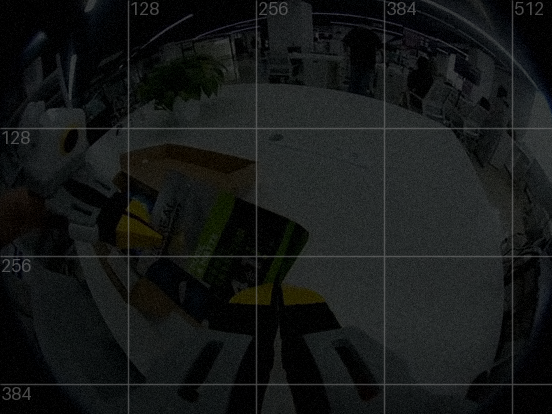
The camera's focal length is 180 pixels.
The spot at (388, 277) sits 22.1 cm from the camera.
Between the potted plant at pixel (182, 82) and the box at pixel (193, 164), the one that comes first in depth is the box.
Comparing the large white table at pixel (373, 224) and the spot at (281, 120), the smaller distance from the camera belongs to the large white table at pixel (373, 224).
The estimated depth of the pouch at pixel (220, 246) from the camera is 14.3 cm.
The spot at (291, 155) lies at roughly 41.7 cm from the camera.
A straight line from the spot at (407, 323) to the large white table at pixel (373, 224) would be 17.7 cm long.
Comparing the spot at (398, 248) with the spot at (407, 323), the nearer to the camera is the spot at (407, 323).
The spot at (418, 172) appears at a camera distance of 35.3 cm.
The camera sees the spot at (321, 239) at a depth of 27.7 cm.
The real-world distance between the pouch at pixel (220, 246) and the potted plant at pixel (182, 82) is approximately 65.9 cm.
